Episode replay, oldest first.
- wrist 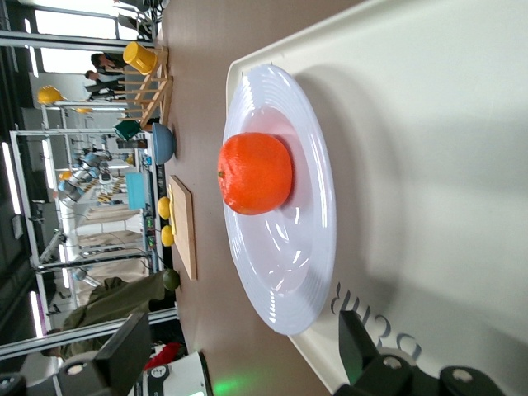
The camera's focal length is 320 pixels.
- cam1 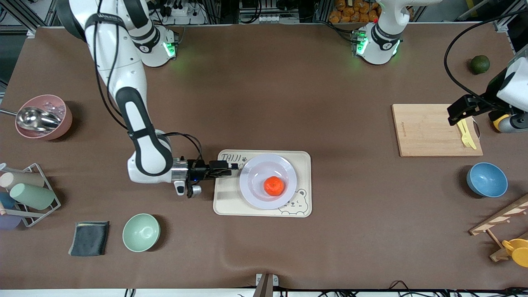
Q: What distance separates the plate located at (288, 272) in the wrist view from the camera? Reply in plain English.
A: Roughly 29.9 cm from the viewpoint.
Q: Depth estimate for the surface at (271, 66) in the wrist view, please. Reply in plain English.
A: Depth: 24.2 cm.
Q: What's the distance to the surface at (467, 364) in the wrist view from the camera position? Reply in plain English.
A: About 14.8 cm.
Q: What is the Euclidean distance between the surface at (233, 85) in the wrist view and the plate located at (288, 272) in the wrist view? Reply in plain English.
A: Roughly 23.5 cm.
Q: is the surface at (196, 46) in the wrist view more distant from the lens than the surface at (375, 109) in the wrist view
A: Yes
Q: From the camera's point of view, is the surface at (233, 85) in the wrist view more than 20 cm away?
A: Yes
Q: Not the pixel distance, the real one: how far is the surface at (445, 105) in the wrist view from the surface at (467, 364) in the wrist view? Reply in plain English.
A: Roughly 12.1 cm.
